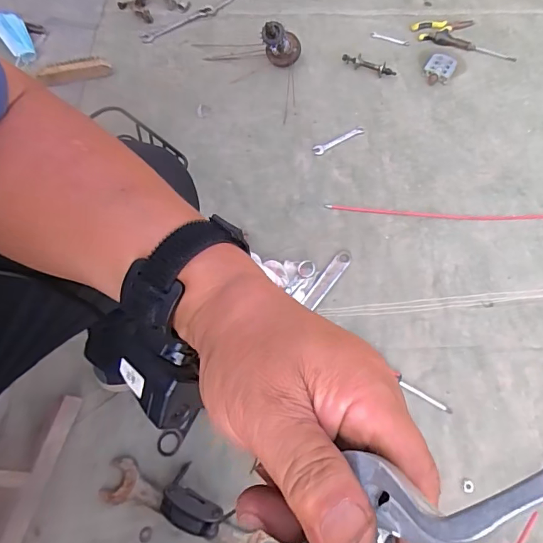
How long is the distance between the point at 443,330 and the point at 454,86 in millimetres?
607

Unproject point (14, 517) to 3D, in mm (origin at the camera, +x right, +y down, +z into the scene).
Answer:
(-332, 318, 671)

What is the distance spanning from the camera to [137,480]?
2.297ft

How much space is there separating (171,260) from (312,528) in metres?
0.14

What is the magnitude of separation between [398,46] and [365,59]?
111 millimetres

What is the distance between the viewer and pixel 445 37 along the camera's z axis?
3.291ft

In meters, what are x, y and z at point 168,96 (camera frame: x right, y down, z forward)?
(-0.239, -0.418, 1.011)

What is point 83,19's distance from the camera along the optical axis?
1.15 metres

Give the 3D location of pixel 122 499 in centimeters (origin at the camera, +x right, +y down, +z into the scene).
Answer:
(-20.3, 31.5, 69.1)

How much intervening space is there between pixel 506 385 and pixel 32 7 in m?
1.51

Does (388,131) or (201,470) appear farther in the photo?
(388,131)

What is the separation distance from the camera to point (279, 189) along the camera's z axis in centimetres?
87.7

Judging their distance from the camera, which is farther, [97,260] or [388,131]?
[388,131]

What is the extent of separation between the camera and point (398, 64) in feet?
3.20

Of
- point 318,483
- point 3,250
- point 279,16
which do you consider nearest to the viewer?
point 318,483

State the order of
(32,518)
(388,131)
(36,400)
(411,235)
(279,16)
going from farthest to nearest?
(279,16), (388,131), (411,235), (36,400), (32,518)

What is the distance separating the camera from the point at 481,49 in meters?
0.98

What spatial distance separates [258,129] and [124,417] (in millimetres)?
619

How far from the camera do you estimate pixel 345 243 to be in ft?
2.72

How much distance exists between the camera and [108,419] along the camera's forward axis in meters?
0.74

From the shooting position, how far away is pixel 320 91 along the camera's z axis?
98.4 centimetres

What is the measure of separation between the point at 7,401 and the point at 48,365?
7.3 centimetres
